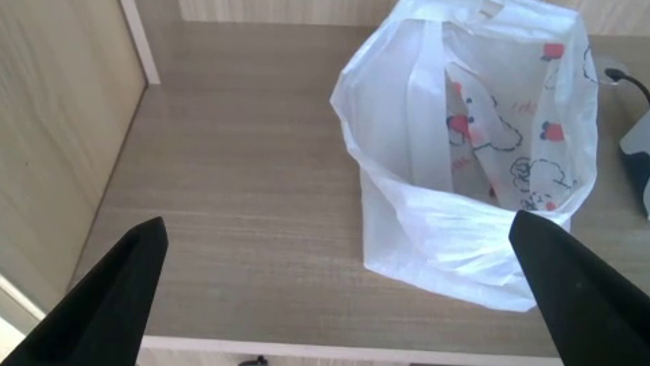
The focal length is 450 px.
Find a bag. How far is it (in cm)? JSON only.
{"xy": [464, 97], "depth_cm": 48.4}
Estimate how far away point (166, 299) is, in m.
0.38
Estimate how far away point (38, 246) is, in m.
0.34
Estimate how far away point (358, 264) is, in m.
0.40
